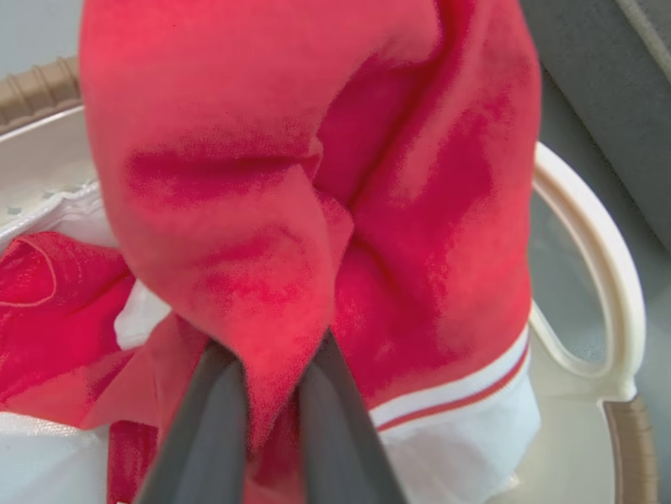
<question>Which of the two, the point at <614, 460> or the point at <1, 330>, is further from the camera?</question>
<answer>The point at <614, 460></answer>
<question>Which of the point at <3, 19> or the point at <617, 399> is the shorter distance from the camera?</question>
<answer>The point at <617, 399></answer>
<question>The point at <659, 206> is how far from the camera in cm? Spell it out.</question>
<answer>Thirty-four centimetres</answer>
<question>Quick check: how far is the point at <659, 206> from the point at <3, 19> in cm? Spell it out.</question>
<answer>Forty-seven centimetres</answer>
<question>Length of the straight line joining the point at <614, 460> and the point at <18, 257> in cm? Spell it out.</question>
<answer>Twenty-three centimetres</answer>
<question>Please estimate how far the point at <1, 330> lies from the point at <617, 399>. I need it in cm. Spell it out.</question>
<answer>Twenty-two centimetres</answer>
